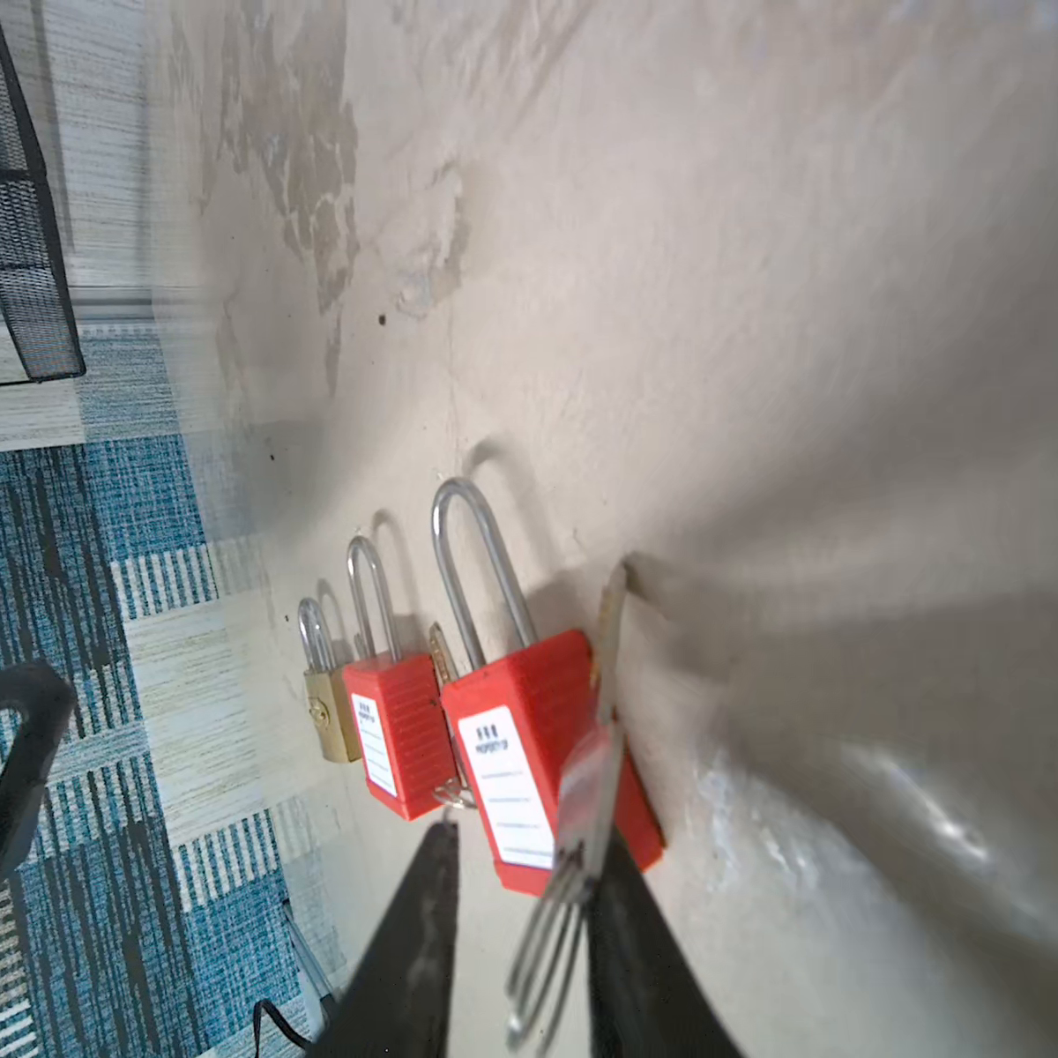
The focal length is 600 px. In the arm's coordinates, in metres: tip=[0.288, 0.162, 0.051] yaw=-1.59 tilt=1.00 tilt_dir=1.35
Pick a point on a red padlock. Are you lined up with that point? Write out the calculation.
Red padlock: pixel (522, 707)
Going straight down, the gripper lands at: (671, 773)
Offset right in the image ≈ -0.020 m
Offset up in the image ≈ 0.010 m
Image right, in the arm's axes = (cos(yaw), sin(yaw)) = (cos(-1.59), sin(-1.59)) = (-0.019, -1.000)
Image up, in the arm's axes = (-sin(yaw), cos(yaw)) = (1.000, -0.019)
Move = offset right * image right + offset up * image up = -0.020 * (-0.019, -1.000) + 0.010 * (1.000, -0.019) = (0.010, 0.020) m
Target = tip + move = (0.288, 0.162) + (0.010, 0.020) = (0.298, 0.182) m
Length of the move = sqrt(0.010^2 + 0.020^2) = 0.022 m
Lined up (within 0.02 m)? 0.022 >= 0.02, so no
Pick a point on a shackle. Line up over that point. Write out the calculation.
Shackle: pixel (457, 490)
Going straight down, the gripper lands at: (671, 773)
Offset right in the image ≈ -0.066 m
Offset up in the image ≈ 0.039 m
Image right, in the arm's axes = (cos(yaw), sin(yaw)) = (cos(-1.59), sin(-1.59)) = (-0.019, -1.000)
Image up, in the arm's axes = (-sin(yaw), cos(yaw)) = (1.000, -0.019)
Move = offset right * image right + offset up * image up = -0.066 * (-0.019, -1.000) + 0.039 * (1.000, -0.019) = (0.040, 0.065) m
Target = tip + move = (0.288, 0.162) + (0.040, 0.065) = (0.328, 0.227) m
Length of the move = sqrt(0.040^2 + 0.065^2) = 0.076 m
Lined up to begin with (within 0.02 m)? 0.076 >= 0.02, so no
